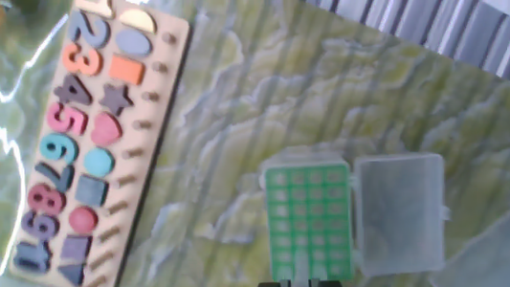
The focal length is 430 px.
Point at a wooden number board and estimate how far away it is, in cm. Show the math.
Location: (126, 39)
Endpoints: (40, 133), (150, 162)
Size in the image = √((150 − 40)² + (162 − 133)²) = 114 px
Real size ≈ 14.5 cm
Distance from the camera = focal length × real size / size in the image = 430 × 14.5 / 114 = 54.7 cm
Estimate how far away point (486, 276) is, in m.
0.587
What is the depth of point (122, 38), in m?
0.534
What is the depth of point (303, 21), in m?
0.540
